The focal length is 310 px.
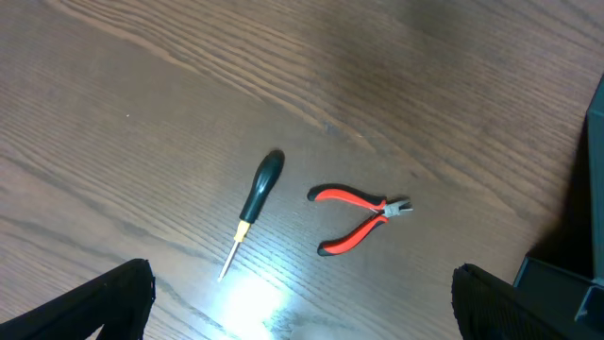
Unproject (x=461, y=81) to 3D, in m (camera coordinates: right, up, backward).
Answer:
(0.170, 0.096, -0.330)

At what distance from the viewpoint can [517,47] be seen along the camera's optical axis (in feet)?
1.074

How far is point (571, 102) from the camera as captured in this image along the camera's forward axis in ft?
1.053

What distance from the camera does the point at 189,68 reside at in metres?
0.354

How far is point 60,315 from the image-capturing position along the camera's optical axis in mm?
62

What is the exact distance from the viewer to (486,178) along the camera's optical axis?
0.325 metres

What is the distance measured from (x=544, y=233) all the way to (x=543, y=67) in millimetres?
177

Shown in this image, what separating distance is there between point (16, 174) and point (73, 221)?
0.093m

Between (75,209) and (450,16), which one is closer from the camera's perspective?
(450,16)

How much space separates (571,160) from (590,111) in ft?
0.178

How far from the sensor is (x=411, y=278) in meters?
0.328

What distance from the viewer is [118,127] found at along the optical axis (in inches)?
14.10

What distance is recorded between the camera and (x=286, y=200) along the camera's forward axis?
341 millimetres

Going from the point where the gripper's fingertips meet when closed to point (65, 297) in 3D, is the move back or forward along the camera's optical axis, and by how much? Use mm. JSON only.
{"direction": "back", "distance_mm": 27}

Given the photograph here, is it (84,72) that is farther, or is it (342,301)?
(84,72)

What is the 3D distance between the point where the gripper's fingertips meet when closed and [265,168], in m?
0.237

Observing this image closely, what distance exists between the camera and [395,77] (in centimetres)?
33.6

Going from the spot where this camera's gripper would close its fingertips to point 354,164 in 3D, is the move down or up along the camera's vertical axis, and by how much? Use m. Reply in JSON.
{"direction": "up", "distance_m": 0.040}

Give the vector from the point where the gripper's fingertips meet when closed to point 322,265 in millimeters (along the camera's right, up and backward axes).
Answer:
(21, -71, -240)

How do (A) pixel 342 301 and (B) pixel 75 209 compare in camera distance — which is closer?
(A) pixel 342 301

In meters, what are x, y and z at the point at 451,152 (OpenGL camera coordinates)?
(0.158, 0.019, -0.328)

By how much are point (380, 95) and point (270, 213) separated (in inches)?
7.02

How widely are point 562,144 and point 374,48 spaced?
0.733 ft

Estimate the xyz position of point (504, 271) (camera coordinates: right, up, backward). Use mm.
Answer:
(211, -107, -321)

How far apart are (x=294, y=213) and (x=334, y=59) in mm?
178
